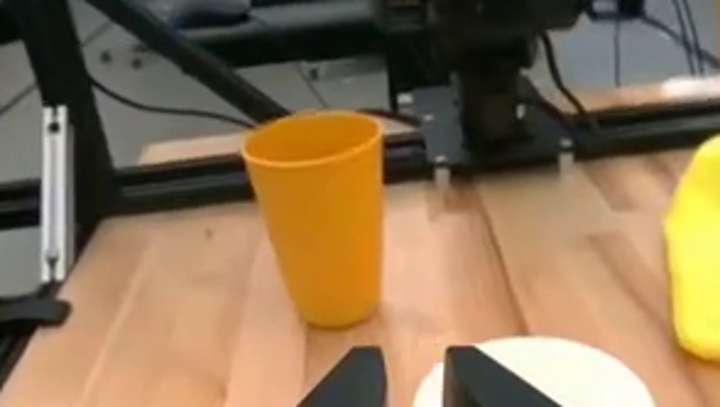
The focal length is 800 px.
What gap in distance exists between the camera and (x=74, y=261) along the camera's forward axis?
64.0 cm

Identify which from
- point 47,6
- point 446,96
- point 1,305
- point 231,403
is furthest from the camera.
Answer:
point 446,96

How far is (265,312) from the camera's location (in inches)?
21.11

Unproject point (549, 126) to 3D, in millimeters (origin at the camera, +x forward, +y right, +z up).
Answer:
(703, 166, 67)

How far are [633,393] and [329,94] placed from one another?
0.81 meters

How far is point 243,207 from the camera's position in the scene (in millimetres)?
698

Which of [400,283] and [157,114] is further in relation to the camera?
[157,114]

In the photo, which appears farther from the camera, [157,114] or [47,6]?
[157,114]

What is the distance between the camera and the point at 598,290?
515mm

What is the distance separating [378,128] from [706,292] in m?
0.22

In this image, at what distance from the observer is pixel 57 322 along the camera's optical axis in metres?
0.55

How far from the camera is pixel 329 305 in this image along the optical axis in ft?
1.65

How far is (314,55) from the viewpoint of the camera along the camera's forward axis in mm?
1060

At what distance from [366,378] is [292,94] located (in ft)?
3.15

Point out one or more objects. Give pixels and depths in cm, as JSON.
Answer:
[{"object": "mug", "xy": [588, 391], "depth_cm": 29.8}]

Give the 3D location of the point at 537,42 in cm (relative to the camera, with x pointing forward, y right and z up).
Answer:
(66.4, 14.6, 13.1)

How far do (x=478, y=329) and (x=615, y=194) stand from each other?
0.21 meters

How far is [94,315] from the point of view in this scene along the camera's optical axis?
55.9 centimetres
